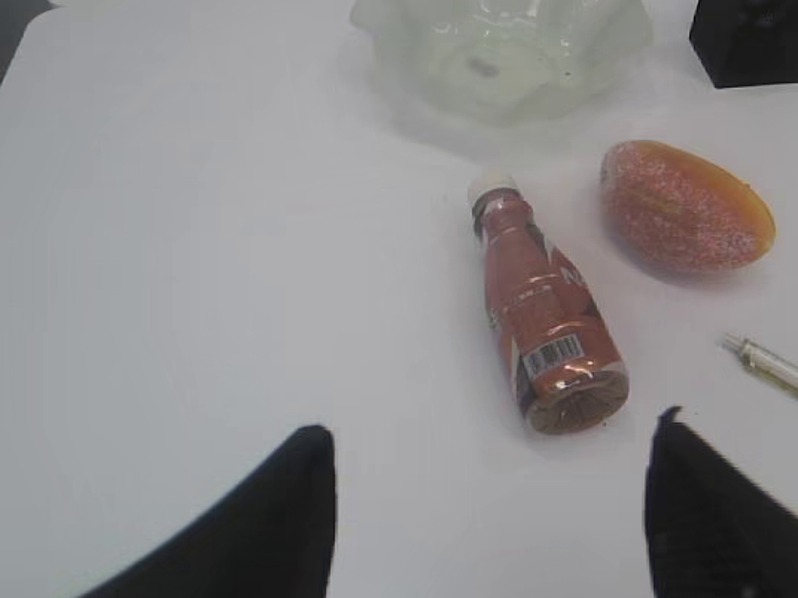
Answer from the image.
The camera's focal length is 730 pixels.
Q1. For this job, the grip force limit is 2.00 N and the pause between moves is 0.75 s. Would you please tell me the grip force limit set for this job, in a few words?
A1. 2.00 N

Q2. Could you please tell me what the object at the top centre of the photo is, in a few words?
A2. A pale, wavy-rimmed bowl

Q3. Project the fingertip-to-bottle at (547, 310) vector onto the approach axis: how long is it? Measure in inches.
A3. approximately 9.4 in

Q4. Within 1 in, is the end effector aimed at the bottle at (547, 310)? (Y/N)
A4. N

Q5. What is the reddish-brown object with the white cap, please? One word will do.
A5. Bottle

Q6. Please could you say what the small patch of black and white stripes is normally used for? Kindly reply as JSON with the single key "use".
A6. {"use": "scanning to identify a product"}

